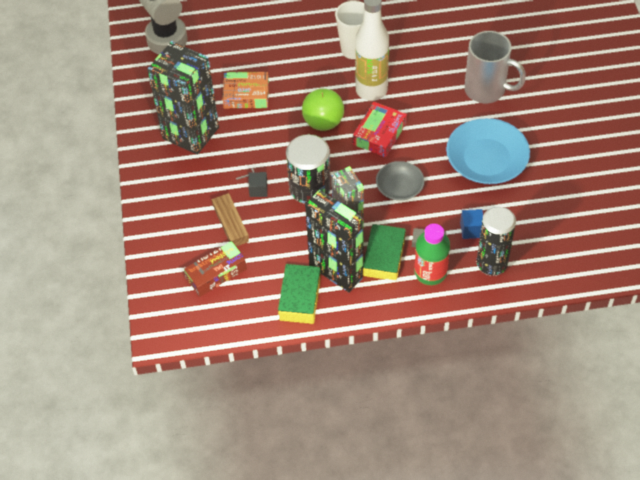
estimated depth of the spot at pixel (195, 96): 2.07 metres
distance from camera to the can at (308, 167): 2.02 metres
depth at the block at (230, 220): 2.07 metres
